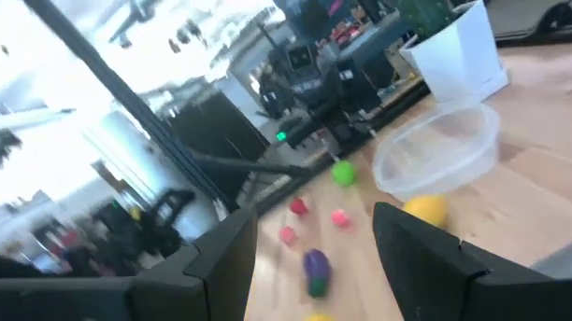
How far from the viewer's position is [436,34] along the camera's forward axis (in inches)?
18.88

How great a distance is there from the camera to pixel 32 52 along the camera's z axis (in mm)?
3442

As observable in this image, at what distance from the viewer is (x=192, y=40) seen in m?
4.127

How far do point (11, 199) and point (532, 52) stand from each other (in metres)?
4.830

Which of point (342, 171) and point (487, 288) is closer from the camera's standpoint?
point (487, 288)

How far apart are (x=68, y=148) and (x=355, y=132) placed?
173.24 inches

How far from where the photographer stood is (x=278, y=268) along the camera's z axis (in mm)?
532

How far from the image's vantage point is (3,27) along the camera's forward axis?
3162 mm

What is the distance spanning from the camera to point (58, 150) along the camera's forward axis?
3.899 m

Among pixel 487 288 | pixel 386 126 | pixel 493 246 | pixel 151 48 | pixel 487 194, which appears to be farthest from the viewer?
pixel 151 48

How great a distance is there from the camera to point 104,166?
162.03 inches

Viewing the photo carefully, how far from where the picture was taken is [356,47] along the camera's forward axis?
3.810ft

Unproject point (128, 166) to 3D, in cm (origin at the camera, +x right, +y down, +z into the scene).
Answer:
(-218.2, 8.4, 418.5)

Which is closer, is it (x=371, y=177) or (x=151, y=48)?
(x=371, y=177)

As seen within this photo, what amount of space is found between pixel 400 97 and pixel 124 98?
692 mm

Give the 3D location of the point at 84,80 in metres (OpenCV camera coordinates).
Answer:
(-2.579, -1.024, 3.859)

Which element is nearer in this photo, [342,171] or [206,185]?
[342,171]

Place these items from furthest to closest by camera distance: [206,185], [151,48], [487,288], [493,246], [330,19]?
[151,48]
[330,19]
[206,185]
[493,246]
[487,288]

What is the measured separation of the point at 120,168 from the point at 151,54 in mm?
1630

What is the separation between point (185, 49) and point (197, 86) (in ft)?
1.667

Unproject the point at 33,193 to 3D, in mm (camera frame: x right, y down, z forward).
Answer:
(-3098, 406, 3684)

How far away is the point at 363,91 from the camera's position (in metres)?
1.123

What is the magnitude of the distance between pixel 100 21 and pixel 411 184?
4.450 m
